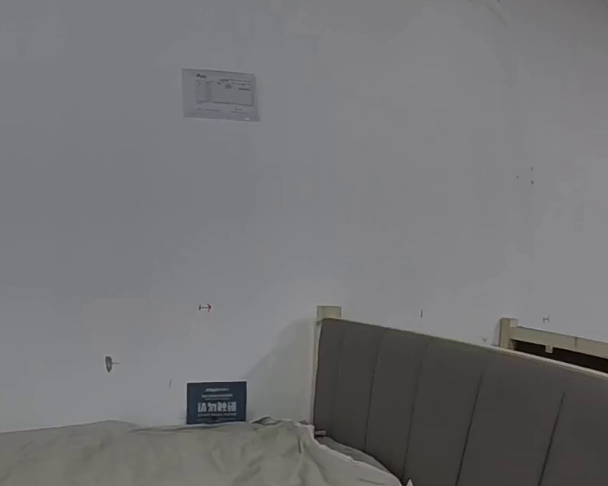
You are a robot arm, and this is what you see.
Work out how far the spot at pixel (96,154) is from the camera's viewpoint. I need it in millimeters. about 1126 mm
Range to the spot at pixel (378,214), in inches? about 57.2 in
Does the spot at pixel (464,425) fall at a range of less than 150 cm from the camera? yes
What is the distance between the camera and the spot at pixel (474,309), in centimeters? about 159.0 cm
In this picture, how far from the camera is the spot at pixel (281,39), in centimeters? about 139.7 cm
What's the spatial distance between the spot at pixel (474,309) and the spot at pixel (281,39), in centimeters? about 111.4 cm
